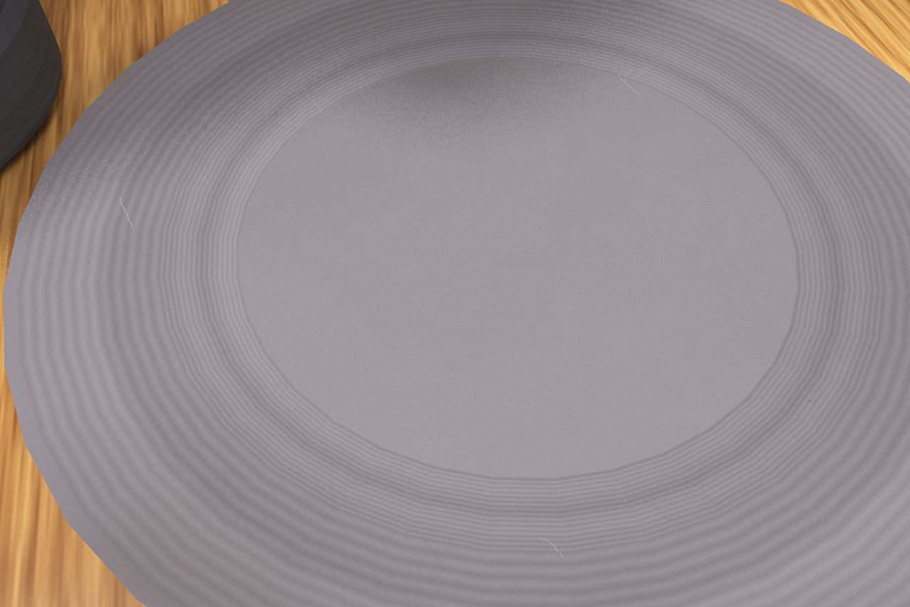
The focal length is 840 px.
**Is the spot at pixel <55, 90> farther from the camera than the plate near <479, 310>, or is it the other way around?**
The spot at pixel <55, 90> is farther.

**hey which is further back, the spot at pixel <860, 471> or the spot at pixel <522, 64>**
The spot at pixel <522, 64>.

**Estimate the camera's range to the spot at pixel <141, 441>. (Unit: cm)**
Depth: 18.4 centimetres.

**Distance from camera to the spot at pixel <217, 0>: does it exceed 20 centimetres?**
Yes.

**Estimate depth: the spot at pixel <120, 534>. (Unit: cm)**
About 16.9 centimetres.

